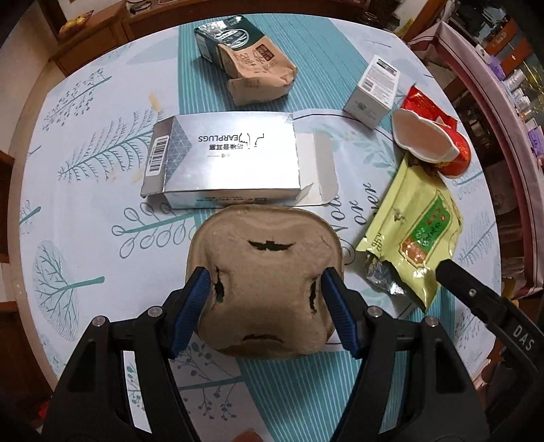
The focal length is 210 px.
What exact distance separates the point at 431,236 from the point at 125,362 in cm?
27.6

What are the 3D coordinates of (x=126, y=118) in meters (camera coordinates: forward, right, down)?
(0.151, -0.134, -0.092)

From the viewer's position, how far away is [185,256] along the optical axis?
0.135 meters

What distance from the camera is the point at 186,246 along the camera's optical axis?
0.449ft

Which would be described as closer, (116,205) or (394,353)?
(394,353)

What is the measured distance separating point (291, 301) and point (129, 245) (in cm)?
12.2

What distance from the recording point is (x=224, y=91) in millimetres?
165

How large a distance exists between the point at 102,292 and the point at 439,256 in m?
0.279

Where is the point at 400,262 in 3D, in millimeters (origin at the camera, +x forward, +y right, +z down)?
(132, 102, 36)

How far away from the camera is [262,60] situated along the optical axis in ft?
0.458

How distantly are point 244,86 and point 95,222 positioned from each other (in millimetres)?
168

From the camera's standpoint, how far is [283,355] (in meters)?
0.098

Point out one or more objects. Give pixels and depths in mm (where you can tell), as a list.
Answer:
- brown moulded-pulp cup tray (265, 272): 102 mm
- tree-patterned tablecloth (85, 170)
- crushed green-and-brown carton (245, 61): 136 mm
- small white box (372, 90): 142 mm
- bag (415, 228): 136 mm

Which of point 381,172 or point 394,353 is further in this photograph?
point 381,172

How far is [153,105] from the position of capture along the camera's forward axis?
6.13 inches

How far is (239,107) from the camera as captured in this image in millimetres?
164

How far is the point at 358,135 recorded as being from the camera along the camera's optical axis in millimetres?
171

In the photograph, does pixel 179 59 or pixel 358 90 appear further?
pixel 179 59
